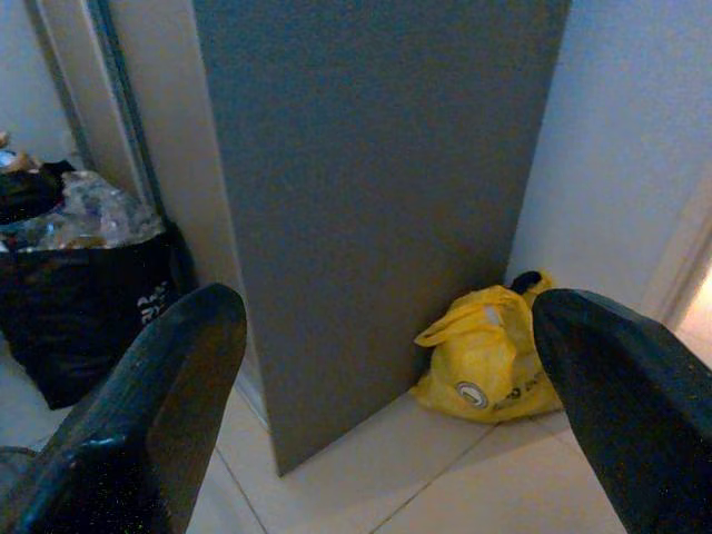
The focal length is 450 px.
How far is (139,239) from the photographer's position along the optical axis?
3.237 feet

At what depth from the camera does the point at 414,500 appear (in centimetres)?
80.1

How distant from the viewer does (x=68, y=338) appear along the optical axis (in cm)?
94.4

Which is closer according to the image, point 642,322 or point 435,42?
point 642,322

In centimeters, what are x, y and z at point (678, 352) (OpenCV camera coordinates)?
(4.8, 1.3, 6.7)

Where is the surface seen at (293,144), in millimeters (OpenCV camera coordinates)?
(-73, -137, 527)

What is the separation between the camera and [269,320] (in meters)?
0.629

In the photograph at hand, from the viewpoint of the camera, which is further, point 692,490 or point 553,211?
point 553,211

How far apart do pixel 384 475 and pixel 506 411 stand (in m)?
0.259

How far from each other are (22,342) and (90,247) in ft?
0.813

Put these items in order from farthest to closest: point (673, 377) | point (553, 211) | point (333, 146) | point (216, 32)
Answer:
point (553, 211) > point (333, 146) > point (216, 32) > point (673, 377)

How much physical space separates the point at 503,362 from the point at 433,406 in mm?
208

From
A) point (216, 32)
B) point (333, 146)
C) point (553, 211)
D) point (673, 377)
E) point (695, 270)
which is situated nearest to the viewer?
point (673, 377)

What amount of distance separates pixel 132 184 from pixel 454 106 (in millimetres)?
813

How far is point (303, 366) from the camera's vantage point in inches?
28.44

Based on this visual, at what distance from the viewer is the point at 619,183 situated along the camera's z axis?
78.0 centimetres

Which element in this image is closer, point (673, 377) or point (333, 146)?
point (673, 377)

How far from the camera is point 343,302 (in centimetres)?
71.0

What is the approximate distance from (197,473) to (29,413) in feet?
3.754

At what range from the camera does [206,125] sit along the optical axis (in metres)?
0.470

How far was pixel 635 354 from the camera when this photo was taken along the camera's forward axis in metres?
0.069

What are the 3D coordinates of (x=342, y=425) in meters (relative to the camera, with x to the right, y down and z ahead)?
(-0.026, 0.317, 0.877)

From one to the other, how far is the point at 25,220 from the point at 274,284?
0.833 m
